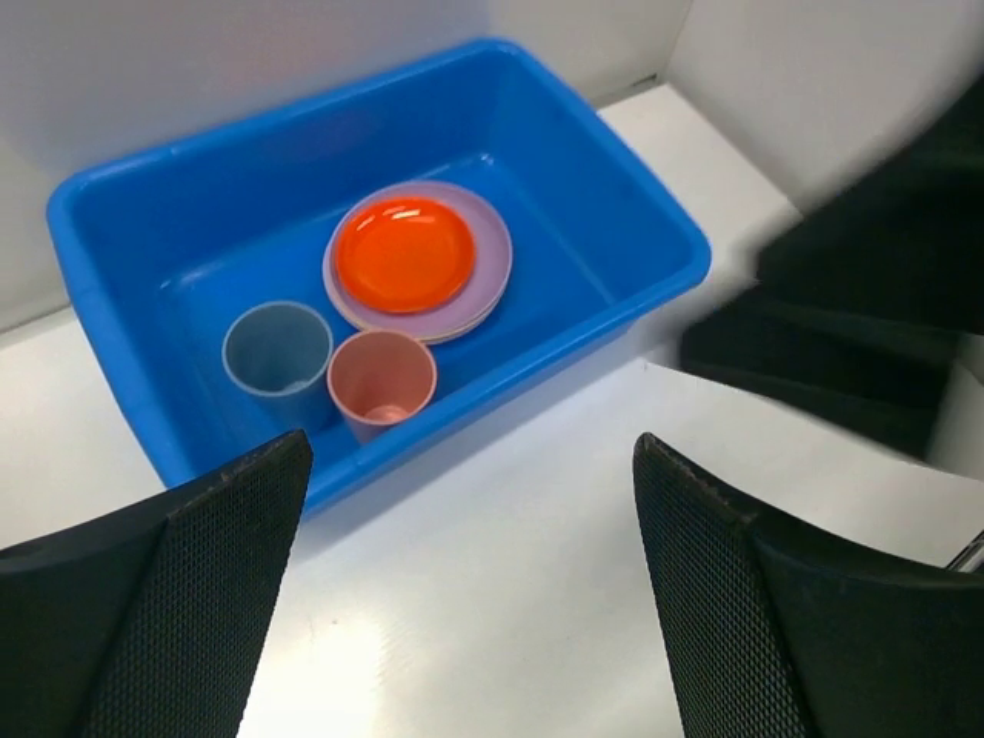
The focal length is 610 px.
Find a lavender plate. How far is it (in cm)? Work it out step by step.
Pixel: (489, 275)
Edges: (331, 240), (508, 279)
Apparent span = √((508 − 331)² + (279 − 240)²) = 181 px
True span ≈ 19.7 cm
Distance = focal length × true span ÷ apparent span = 610 × 19.7 ÷ 181 = 66.4 cm
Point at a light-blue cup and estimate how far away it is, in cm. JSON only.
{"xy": [279, 351], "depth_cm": 55.8}
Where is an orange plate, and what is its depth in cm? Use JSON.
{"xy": [406, 254], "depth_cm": 66.9}
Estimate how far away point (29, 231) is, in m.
0.55
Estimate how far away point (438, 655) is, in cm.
52.3
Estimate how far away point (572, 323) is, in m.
0.69
